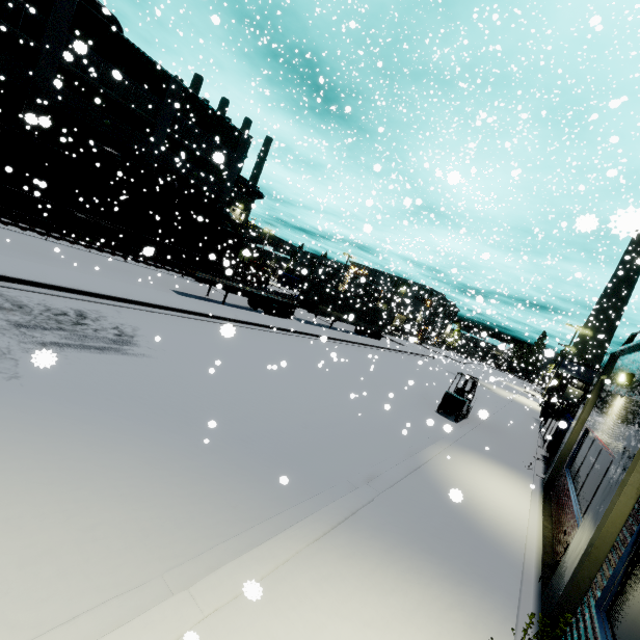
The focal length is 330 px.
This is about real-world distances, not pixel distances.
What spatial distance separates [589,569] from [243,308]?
23.3 metres

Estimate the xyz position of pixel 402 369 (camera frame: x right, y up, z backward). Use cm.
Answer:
(644, -387, -2591)

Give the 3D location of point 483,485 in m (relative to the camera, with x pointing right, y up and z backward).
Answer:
(4.44, -4.51, -9.01)

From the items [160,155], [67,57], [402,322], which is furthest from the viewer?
[402,322]

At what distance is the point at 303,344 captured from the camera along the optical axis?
19.8 m

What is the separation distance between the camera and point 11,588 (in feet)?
9.82

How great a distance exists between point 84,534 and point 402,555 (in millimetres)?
4294

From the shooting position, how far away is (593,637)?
3866mm

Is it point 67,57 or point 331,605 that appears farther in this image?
point 67,57

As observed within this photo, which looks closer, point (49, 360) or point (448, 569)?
point (49, 360)

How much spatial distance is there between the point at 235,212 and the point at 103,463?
5611 cm

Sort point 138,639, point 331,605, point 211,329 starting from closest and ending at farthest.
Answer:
point 138,639 → point 331,605 → point 211,329

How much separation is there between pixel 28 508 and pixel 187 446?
2428 millimetres

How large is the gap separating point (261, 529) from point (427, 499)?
4.00 metres

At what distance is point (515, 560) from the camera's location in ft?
20.1

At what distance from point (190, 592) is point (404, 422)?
10501mm

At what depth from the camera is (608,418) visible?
8.31 meters

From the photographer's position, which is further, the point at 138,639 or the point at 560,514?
the point at 560,514

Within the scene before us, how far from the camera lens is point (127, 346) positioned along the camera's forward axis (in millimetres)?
9247

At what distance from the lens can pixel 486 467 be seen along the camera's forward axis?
34.7 feet

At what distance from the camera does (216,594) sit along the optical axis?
3356mm

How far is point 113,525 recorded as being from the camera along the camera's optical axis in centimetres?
396

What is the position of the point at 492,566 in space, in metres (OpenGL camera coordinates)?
(2.97, -4.24, -5.69)
